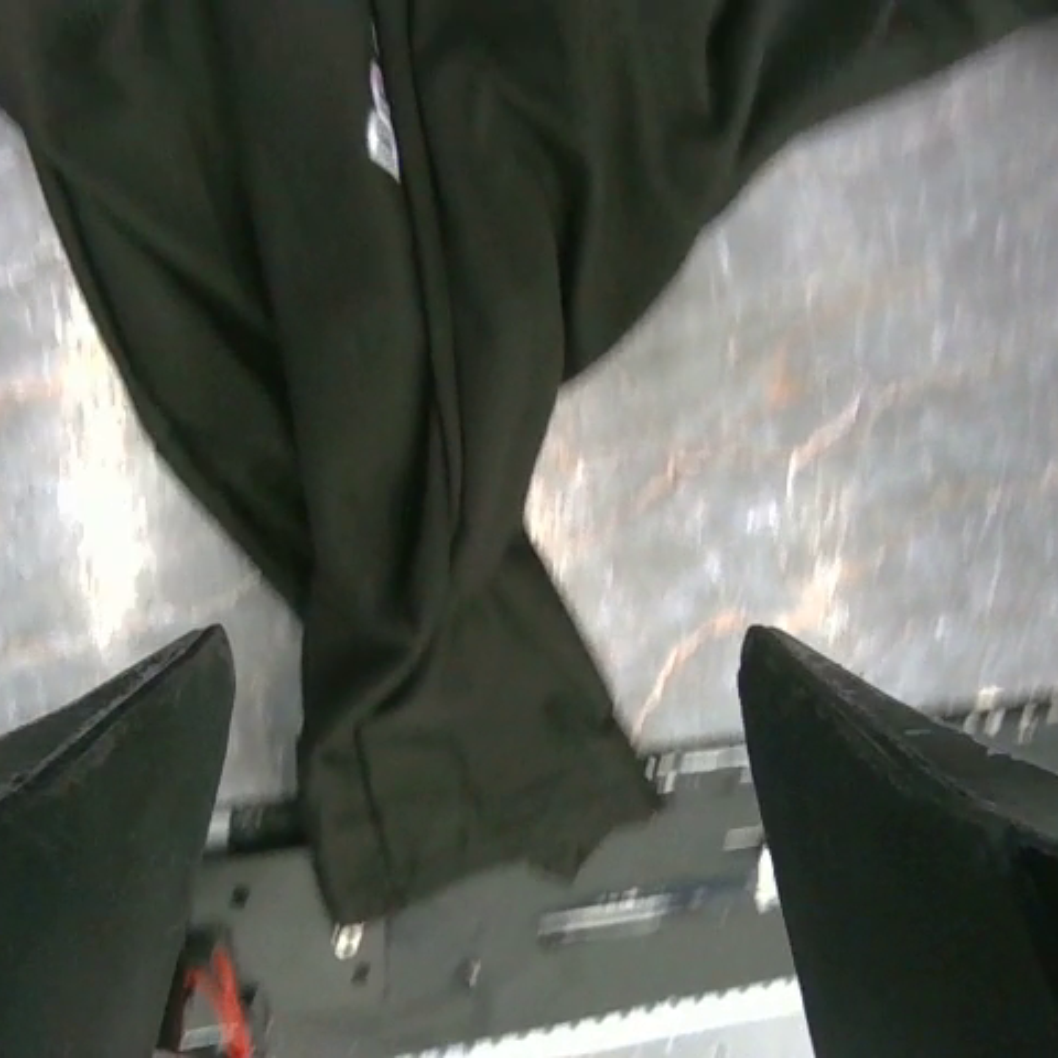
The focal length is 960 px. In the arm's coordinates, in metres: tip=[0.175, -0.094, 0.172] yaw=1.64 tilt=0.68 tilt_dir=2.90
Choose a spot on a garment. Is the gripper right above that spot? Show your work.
Garment: at (389, 192)
Where the gripper would land: (375, 485)
Error right in the picture ≈ 0.006 m
Error up in the picture ≈ 0.081 m
Picture right, in the arm's axes = (cos(yaw), sin(yaw)) = (cos(1.64), sin(1.64)) = (-0.069, 0.998)
Picture up, in the arm's axes = (-sin(yaw), cos(yaw)) = (-0.998, -0.069)
Move = error right × picture right + error up × picture up = 0.006 × (-0.069, 0.998) + 0.081 × (-0.998, -0.069) = (-0.081, 0.000) m
New position = tip + move = (0.175, -0.094) + (-0.081, 0.000) = (0.094, -0.094) m
Distance to move = √((-0.081)² + 0.000²) = 0.081 m
Lined up (within 0.02 m)? 0.081 ≥ 0.02, so no
